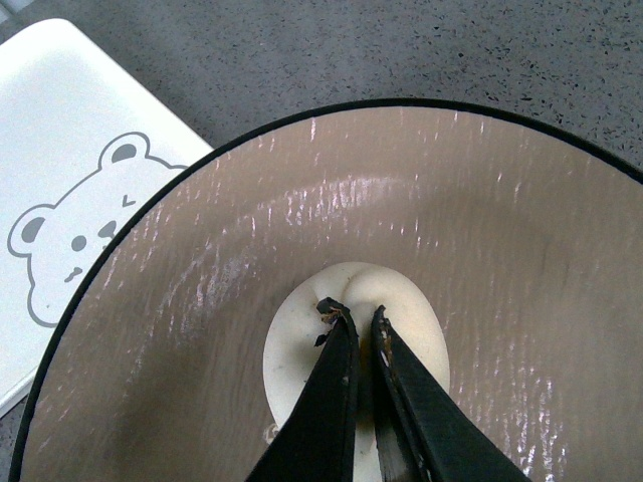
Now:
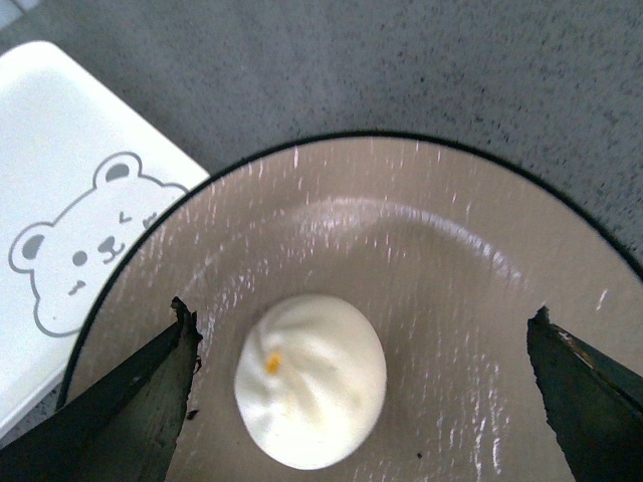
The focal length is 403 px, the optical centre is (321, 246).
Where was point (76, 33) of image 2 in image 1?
[94, 13]
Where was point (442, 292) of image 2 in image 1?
[482, 290]
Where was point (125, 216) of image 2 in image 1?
[128, 199]
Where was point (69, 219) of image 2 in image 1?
[72, 201]
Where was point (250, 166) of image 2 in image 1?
[260, 139]
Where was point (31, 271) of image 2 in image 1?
[29, 255]
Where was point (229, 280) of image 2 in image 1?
[232, 268]
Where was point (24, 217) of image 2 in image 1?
[27, 198]
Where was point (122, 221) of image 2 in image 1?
[125, 204]
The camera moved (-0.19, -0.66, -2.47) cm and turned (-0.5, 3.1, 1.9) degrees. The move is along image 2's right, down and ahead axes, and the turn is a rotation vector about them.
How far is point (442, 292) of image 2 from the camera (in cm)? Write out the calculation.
In image 1: (482, 290)
Lens distortion: small
Corrected for the turn = (482, 290) rotated by (0.5, -3.1, -1.9) degrees = (458, 281)
Shift in x = 458 − 442 = 16 px
Pixels from centre = 458 − 321 = 137 px
Depth = (focal length × move right − pixels from centre × move ahead) / shift = (403 × (-0.19) − 137 × (-2.47)) / 16 = (-76.57 − (-338.39)) / 16 = 261.82 / 16 = 16.4 cm
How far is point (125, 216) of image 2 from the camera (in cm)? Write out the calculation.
In image 1: (128, 199)
Lens distortion: small
Corrected for the turn = (128, 199) rotated by (0.5, -3.1, -1.9) degrees = (99, 201)
Shift in x = 99 − 125 = -26 px
Pixels from centre = 99 − 321 = -222 px
Depth = (focal length × move right − pixels from centre × move ahead) / shift = (403 × (-0.19) − (-222) × (-2.47)) / (-26) = (-76.57 − 548.34) / (-26) = -624.91 / (-26) = 24.0 cm
